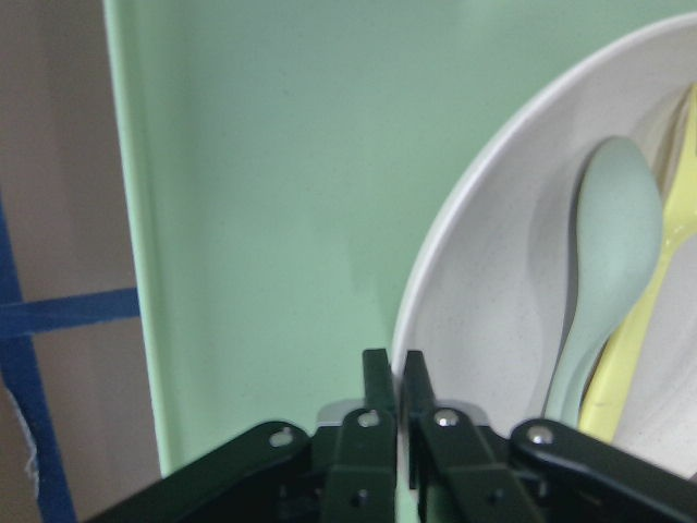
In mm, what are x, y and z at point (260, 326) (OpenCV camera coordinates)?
(-34, 23, 177)

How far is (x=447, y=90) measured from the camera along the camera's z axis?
0.581 ft

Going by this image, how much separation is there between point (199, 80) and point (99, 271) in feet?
0.22

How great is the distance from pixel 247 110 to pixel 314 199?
0.116ft

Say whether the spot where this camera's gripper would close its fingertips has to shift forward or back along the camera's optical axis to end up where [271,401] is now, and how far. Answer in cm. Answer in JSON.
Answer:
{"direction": "forward", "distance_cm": 2.6}

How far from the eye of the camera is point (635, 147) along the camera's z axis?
0.582 feet

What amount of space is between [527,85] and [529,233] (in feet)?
0.18

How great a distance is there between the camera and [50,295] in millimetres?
158

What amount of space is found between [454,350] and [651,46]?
0.12 m

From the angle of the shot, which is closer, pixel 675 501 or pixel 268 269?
pixel 675 501

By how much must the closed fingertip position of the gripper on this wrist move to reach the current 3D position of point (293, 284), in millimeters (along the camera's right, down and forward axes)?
(-34, -30, 18)

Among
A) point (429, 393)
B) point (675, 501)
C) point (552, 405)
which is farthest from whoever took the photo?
point (552, 405)

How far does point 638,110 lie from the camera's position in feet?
0.58

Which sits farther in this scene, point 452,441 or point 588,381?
point 588,381

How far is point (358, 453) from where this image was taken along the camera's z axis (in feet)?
0.32

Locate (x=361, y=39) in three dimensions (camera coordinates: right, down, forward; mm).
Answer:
(1, -70, 161)

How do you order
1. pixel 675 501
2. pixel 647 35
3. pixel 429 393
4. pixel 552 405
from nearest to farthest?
1. pixel 675 501
2. pixel 429 393
3. pixel 647 35
4. pixel 552 405

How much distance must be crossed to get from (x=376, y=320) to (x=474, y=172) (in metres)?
0.07

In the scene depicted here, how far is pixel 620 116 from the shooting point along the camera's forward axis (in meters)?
0.18

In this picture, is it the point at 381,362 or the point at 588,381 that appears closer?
the point at 381,362

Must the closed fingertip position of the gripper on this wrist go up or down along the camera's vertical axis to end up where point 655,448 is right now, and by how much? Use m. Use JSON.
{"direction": "down", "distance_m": 0.046}

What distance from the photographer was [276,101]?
15.9cm

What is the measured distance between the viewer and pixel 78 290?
0.16 m

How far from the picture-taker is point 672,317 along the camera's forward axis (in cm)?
22.1

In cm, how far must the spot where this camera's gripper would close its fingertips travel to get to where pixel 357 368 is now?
3.7

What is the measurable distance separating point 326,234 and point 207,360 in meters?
0.06

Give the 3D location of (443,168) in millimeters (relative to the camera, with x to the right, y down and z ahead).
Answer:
(31, -33, 184)
